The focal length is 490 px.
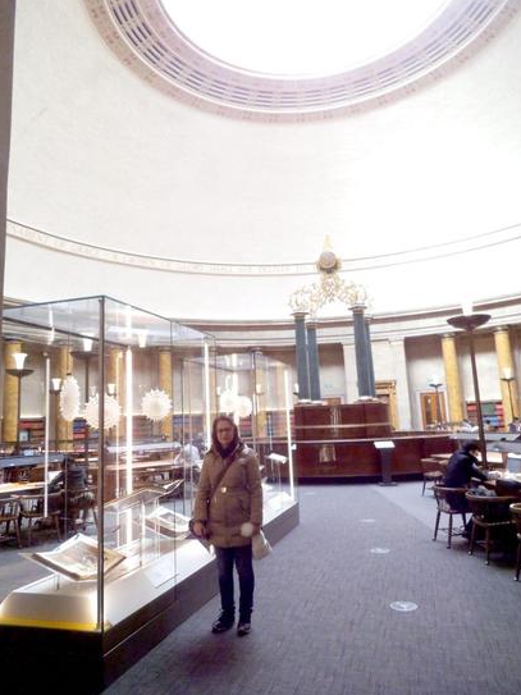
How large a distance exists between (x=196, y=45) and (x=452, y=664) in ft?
47.3

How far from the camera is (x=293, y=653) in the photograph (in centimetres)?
350

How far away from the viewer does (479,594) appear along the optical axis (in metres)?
4.48

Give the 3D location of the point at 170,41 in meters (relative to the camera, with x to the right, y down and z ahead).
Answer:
(-2.32, -7.94, 12.68)

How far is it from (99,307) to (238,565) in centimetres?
226

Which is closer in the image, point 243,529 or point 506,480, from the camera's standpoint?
point 243,529

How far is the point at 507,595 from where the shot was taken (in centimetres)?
442

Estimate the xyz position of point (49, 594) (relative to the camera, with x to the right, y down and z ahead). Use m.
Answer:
(-1.44, 1.69, 3.44)

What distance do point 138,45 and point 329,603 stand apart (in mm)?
13479

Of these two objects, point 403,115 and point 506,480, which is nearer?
point 506,480

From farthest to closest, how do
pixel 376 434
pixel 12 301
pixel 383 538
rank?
1. pixel 12 301
2. pixel 376 434
3. pixel 383 538

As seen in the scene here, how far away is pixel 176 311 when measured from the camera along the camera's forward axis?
19.8m

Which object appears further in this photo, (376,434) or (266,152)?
(266,152)

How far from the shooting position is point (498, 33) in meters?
12.8

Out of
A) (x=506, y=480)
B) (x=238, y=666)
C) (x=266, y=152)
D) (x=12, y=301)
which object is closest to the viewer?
(x=238, y=666)

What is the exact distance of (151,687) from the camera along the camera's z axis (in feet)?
10.3

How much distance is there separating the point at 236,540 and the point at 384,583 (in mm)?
1929

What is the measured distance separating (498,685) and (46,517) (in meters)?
6.65

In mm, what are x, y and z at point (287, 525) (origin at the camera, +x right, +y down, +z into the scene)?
(392, 2578, 7210)

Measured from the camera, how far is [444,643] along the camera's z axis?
355 centimetres

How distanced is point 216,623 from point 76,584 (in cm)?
116

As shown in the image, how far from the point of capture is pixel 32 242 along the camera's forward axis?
624 inches

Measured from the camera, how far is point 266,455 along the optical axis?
8525 mm
